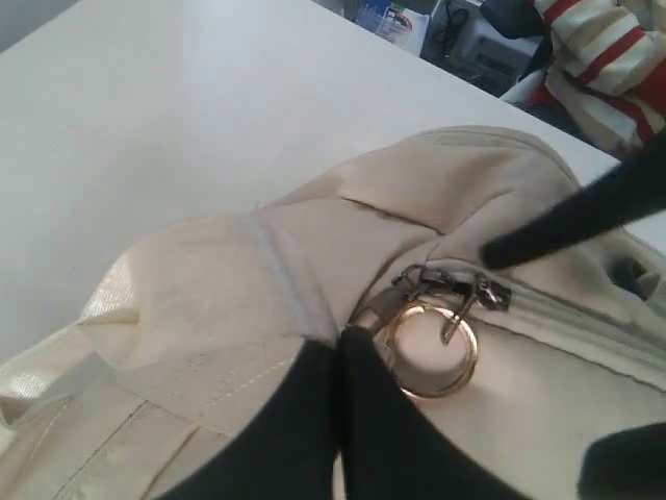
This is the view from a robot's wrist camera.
The point at (330, 419) has a depth from the camera of 8.4 centimetres.
The distance between the lens and the point at (197, 213) is 39.3 centimetres.
The actual distance between the point at (357, 88) and the point at (197, 213) is close to 22.9 centimetres.
Of the two, the point at (464, 66) and the point at (39, 268), the farther is the point at (464, 66).
